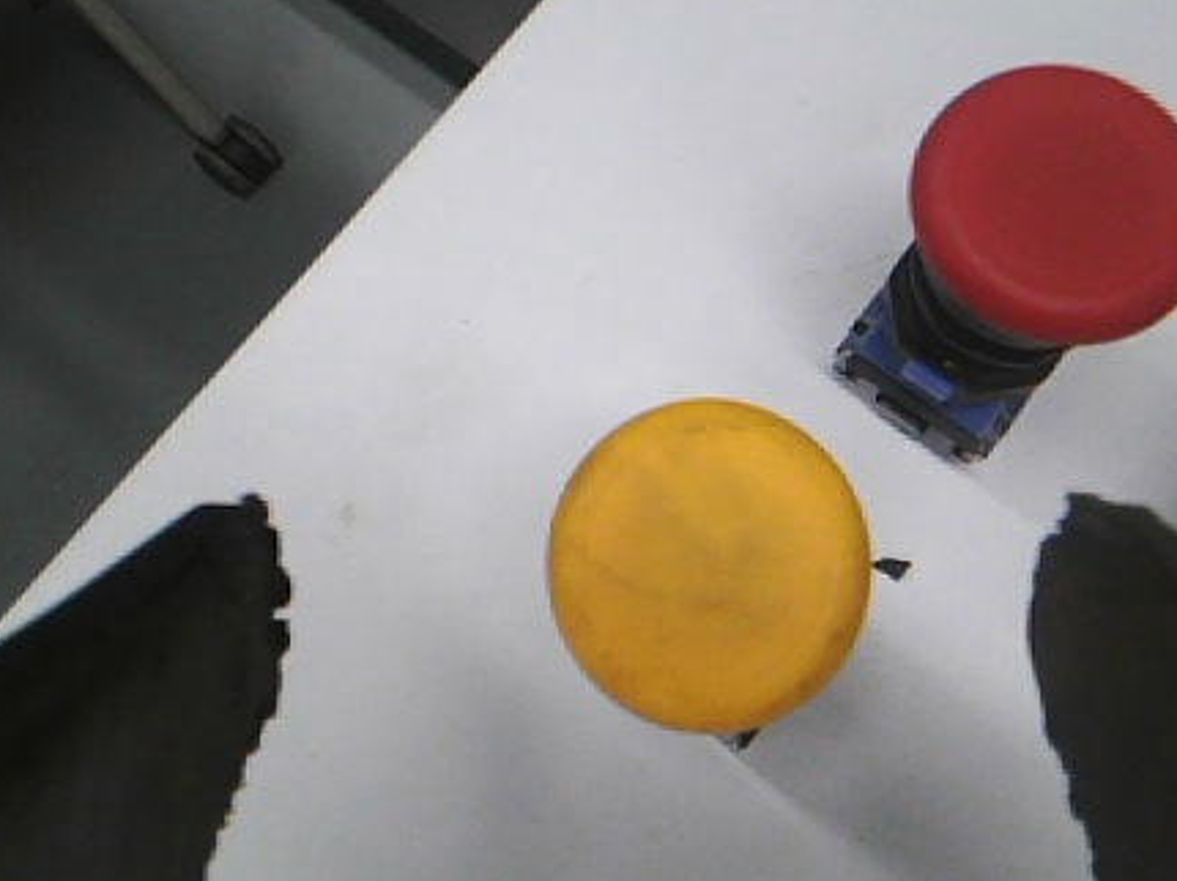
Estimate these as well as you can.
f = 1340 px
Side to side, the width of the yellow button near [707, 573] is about 0.04 m.
